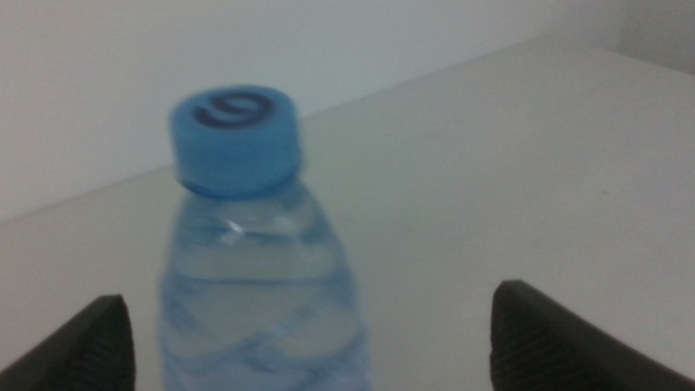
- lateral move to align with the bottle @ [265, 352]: 0.7 in left
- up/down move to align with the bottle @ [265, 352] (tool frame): 4.4 in down
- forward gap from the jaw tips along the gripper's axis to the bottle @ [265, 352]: 5.5 in
